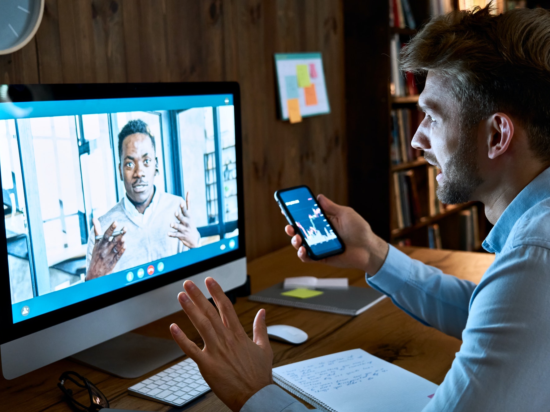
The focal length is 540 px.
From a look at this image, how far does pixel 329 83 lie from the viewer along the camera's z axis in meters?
2.27

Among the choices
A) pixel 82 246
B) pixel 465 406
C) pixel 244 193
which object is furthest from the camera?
pixel 244 193

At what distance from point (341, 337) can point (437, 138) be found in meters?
0.47

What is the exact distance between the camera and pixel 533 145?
874 millimetres

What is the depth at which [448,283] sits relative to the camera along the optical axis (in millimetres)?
1188

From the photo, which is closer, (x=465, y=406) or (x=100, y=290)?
(x=465, y=406)

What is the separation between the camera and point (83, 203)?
929 millimetres

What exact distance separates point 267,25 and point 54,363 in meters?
1.31

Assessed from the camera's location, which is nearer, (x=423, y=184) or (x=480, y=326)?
(x=480, y=326)

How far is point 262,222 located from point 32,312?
1.12 m

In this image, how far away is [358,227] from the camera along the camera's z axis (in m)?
1.29

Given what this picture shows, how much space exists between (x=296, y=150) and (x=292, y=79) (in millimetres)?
269

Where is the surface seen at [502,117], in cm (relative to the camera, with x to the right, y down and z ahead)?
(36, -14, 86)

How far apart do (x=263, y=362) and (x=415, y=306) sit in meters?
0.51

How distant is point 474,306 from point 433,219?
7.21 feet

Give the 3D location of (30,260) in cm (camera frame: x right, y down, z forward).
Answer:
(-38, 9, 86)

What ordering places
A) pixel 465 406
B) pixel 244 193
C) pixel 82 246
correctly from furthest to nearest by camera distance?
pixel 244 193 → pixel 82 246 → pixel 465 406

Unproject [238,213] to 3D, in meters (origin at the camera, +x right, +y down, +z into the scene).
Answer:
(-0.09, 0.02, 1.28)

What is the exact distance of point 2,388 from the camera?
0.97 meters

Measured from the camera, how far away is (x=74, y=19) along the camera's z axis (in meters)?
1.24

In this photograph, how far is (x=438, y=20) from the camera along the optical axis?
973 mm

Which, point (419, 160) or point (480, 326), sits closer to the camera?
point (480, 326)

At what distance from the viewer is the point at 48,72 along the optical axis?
1.20m
